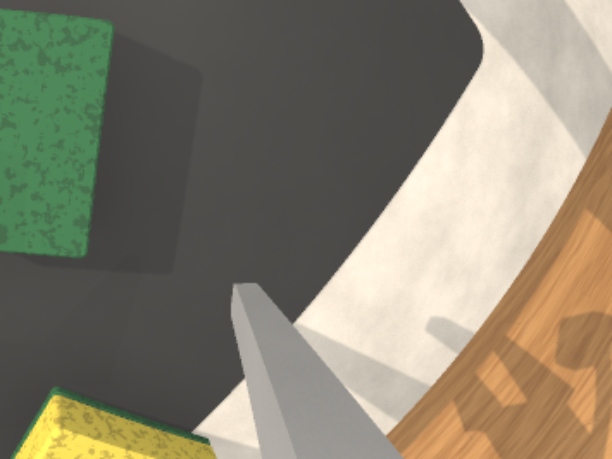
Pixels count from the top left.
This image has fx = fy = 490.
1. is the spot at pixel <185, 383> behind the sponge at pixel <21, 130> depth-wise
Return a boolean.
true
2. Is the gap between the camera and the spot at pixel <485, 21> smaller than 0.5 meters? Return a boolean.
true
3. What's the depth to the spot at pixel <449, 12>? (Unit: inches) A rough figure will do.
Maybe 10 inches.
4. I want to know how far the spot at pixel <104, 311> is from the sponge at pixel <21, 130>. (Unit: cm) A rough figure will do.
Somewhere around 10 centimeters.
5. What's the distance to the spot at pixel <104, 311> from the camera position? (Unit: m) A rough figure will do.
It's about 0.21 meters away.
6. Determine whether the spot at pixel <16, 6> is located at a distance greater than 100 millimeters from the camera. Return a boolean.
true
